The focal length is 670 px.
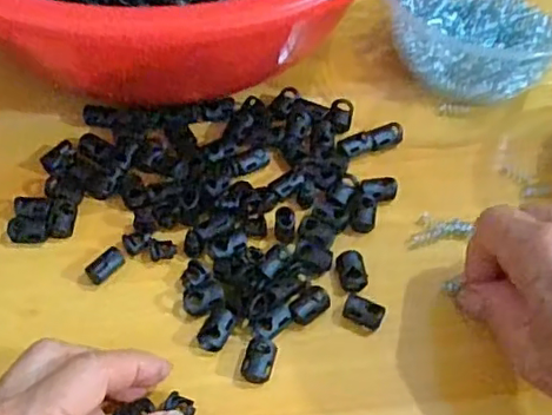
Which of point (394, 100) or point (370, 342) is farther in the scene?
point (394, 100)

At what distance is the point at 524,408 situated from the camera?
0.315m

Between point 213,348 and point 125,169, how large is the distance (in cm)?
11.9

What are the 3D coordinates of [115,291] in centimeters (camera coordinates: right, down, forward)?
(-8.1, 4.3, 33.5)

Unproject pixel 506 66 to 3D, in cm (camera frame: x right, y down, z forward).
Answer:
(13.6, -8.3, 41.0)

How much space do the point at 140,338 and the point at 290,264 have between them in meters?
0.084

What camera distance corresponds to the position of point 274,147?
0.388 m

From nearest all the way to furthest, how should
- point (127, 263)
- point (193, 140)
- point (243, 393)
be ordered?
point (243, 393), point (127, 263), point (193, 140)

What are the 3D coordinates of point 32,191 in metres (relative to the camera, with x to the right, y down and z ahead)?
(-0.137, -0.009, 0.371)

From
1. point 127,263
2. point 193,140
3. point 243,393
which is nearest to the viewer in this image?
point 243,393

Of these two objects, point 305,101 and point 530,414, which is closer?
point 530,414

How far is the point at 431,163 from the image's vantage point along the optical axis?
389 millimetres

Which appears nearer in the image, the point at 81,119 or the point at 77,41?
the point at 77,41

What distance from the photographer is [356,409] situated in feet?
1.011

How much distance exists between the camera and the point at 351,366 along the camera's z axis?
322 mm

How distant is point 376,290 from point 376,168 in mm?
76

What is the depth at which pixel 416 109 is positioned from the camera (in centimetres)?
41.8

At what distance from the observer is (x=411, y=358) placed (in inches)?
12.89

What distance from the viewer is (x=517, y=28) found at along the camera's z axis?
0.435 m

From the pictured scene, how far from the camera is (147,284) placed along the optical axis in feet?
1.113

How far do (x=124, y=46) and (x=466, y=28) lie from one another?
21.9cm

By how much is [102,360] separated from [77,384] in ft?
0.058
